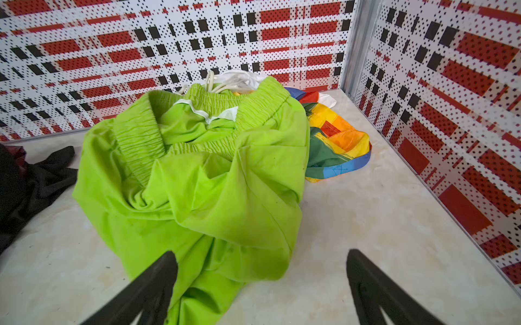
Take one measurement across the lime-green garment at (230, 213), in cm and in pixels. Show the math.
True size ≈ 26.6 cm
Opposite edges: (146, 92), (276, 279)
Size in pixels = √((276 − 146)² + (279 − 92)²) = 228 px
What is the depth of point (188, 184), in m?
0.172
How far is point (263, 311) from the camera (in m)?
0.206
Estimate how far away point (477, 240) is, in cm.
27.4
